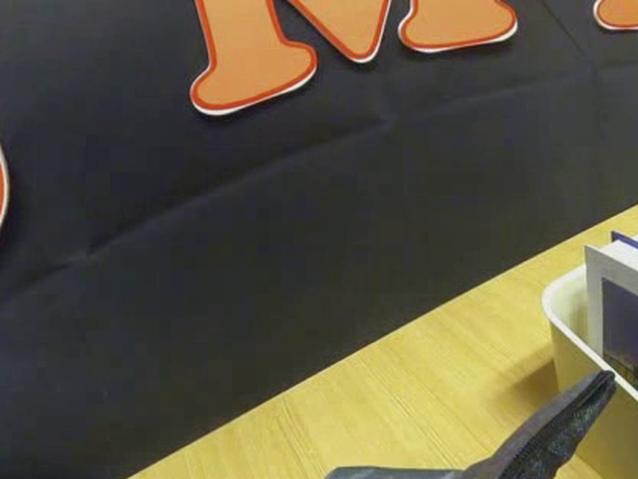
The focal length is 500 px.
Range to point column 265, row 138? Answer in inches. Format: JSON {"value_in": 19.7}
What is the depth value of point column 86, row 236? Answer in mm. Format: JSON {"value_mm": 466}
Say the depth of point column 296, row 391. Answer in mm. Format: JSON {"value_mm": 654}
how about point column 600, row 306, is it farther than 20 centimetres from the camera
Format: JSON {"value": true}
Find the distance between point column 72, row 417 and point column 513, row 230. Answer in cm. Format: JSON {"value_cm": 68.1}
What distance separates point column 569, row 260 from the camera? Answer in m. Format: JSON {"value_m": 0.710}
